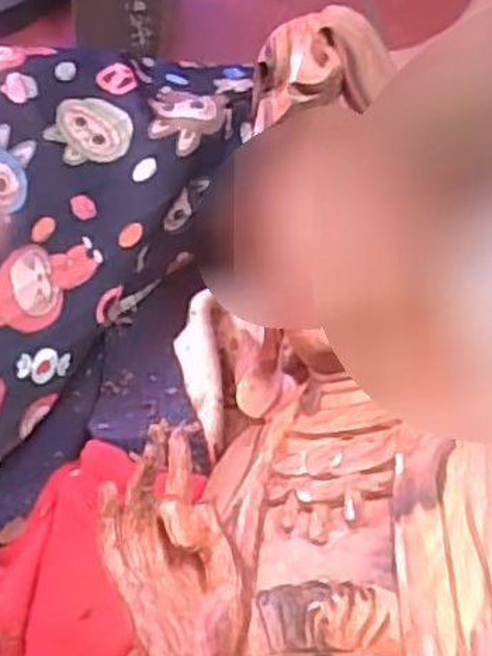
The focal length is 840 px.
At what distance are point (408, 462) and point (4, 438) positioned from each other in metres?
0.19

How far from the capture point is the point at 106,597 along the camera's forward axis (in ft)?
1.00

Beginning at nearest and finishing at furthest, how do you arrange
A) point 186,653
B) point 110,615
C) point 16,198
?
point 186,653, point 110,615, point 16,198

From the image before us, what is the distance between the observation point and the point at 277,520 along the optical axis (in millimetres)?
241

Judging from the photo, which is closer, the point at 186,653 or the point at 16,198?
the point at 186,653

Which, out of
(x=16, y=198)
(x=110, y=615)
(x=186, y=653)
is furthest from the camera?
(x=16, y=198)

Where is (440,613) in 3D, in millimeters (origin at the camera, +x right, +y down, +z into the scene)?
(47, 69, 211)

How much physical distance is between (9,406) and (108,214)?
96 millimetres

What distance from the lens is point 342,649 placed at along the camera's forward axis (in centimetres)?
21.2

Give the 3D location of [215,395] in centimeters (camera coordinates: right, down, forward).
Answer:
(-1.3, 2.8, 35.5)

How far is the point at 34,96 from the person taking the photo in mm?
377

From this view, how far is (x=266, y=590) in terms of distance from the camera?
227 mm

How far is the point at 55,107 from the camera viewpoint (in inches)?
15.01

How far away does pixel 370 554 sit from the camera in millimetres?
223

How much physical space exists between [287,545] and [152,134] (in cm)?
22.5

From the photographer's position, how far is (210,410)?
352 millimetres

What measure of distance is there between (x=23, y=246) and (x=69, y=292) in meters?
0.03

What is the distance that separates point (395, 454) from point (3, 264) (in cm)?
19.4

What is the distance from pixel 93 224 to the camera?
14.77 inches

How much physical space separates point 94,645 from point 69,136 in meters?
0.22

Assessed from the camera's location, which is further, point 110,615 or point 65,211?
point 65,211

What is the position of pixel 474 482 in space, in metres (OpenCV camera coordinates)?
(0.061, 0.041, 0.230)

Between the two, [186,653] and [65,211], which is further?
[65,211]
